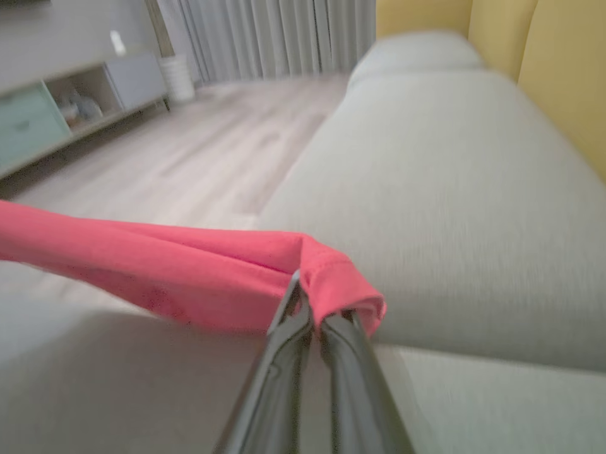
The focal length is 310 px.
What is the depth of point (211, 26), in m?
3.08
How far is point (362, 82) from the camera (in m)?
1.12
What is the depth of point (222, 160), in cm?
163.5
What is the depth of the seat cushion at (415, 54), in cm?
144.3
